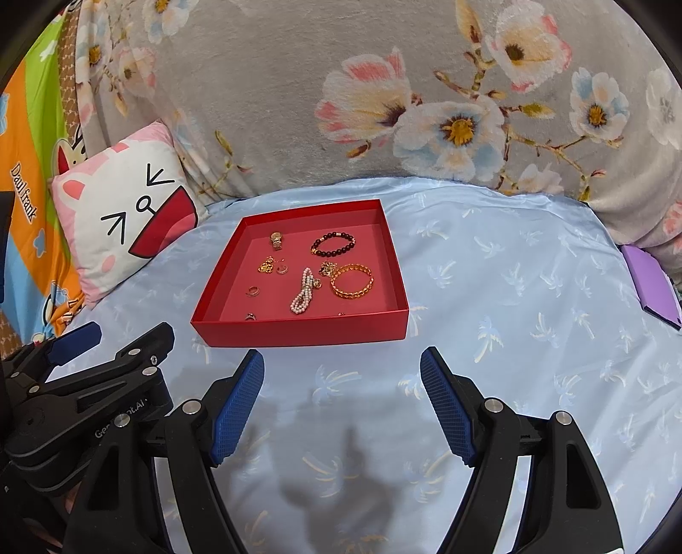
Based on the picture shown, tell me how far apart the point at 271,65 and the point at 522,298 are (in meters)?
0.544

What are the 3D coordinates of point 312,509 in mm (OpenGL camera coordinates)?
(-25, -183, -158)

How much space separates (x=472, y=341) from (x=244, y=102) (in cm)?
55.1

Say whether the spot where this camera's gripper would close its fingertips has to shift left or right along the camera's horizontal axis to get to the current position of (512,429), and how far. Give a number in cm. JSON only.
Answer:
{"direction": "right", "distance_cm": 5.1}

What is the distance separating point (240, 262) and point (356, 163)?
297 millimetres

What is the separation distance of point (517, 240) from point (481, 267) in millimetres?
99

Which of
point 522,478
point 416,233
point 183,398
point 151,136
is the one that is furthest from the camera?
point 151,136

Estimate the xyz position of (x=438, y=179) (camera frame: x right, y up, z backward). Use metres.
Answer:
(0.195, 0.220, -0.483)

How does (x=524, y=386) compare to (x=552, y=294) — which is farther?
(x=552, y=294)

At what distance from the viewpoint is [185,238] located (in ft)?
1.586

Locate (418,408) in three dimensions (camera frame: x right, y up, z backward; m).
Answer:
(0.071, -0.113, -0.221)

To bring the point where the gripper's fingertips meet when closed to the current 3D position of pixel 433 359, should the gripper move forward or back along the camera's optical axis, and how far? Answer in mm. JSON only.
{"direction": "back", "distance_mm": 27}

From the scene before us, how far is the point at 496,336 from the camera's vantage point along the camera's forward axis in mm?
261

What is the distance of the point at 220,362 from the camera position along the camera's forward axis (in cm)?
27.9

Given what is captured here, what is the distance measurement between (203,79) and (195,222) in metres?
0.323

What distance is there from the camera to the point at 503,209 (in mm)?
409

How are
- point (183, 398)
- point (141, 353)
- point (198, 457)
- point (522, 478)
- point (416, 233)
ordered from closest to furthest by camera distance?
point (198, 457)
point (141, 353)
point (522, 478)
point (183, 398)
point (416, 233)

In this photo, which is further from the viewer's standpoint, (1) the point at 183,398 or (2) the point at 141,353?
(1) the point at 183,398

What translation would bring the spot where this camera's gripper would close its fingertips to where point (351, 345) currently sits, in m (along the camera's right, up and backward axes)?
(0.009, -0.028, -0.153)

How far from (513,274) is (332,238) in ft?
0.937

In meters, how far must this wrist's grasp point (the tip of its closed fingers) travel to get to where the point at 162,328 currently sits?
0.110

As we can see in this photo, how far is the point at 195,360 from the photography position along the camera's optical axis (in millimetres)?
282

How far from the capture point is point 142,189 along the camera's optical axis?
0.412 meters

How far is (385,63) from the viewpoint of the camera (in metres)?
0.311

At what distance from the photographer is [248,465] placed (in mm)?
189

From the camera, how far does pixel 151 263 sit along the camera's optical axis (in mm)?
463

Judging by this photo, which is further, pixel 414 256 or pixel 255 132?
pixel 255 132
